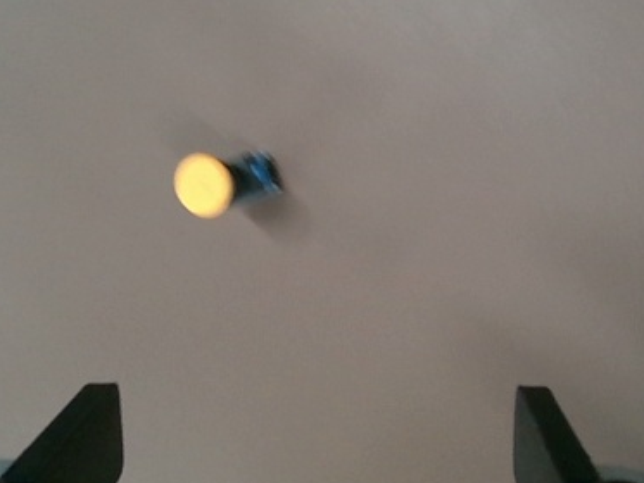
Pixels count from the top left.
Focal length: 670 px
Measured along the approach axis, the fingertips are short of the button at pixel x=216, y=183 by 0.259 meters.
The side offset from the fingertips to the button at pixel x=216, y=183 works out to 0.080 meters to the left.
Per the wrist feed, pointing the jaws at the button at pixel x=216, y=183 needs a move up.
